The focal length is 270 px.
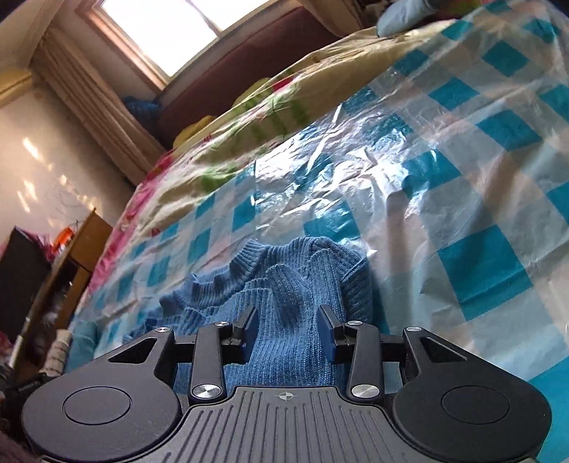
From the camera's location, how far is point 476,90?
0.24 m

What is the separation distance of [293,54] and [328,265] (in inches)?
75.44

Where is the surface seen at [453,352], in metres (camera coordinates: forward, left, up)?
(0.065, -0.052, -0.036)

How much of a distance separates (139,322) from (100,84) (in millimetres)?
2343

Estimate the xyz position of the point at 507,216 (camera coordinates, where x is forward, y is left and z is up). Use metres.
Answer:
(0.151, -0.166, 0.014)

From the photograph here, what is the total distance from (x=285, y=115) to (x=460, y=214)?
0.41 metres

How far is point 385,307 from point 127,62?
8.525ft

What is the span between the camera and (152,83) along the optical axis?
1.88m

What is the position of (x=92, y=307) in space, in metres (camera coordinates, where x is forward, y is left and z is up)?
(0.512, 0.461, -0.176)

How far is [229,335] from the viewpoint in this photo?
0.09m

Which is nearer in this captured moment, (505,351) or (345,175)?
(505,351)

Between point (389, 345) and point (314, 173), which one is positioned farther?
point (314, 173)

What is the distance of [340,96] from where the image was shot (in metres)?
0.42

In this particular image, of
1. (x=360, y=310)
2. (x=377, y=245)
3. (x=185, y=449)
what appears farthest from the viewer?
(x=377, y=245)

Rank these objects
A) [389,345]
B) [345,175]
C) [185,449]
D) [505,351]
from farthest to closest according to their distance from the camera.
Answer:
[345,175], [505,351], [389,345], [185,449]

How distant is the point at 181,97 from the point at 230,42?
59.7 centimetres

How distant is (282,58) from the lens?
1.65 metres

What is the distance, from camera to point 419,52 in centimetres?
31.3

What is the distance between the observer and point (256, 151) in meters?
0.53

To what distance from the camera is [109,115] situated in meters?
1.79

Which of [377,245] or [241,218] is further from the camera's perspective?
[241,218]

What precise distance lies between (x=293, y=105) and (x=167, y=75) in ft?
7.07

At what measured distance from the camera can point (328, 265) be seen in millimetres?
200
